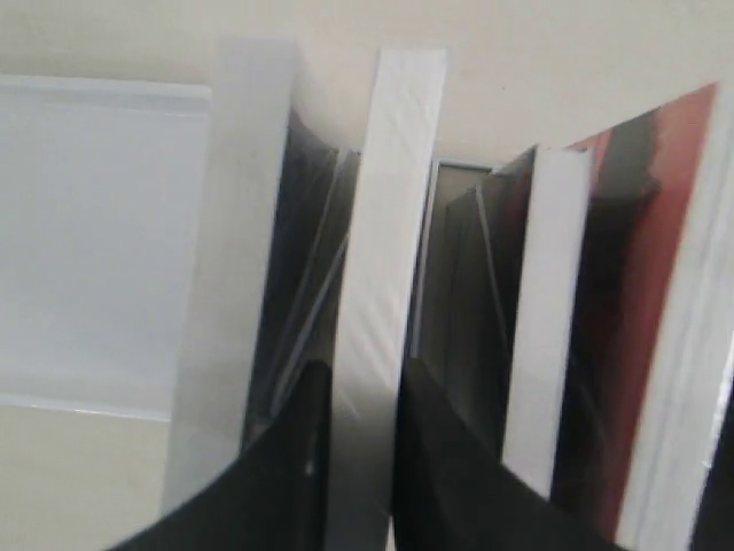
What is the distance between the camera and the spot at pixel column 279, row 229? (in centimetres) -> That's 13.3 centimetres.
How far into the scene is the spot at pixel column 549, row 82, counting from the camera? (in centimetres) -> 31.9 centimetres, roughly.
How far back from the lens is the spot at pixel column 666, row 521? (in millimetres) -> Around 121 millimetres.
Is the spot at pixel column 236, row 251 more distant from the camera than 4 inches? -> Yes
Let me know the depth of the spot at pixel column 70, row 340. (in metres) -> I'd estimate 0.352 metres.
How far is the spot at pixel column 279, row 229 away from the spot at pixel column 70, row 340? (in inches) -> The distance is about 11.0 inches.
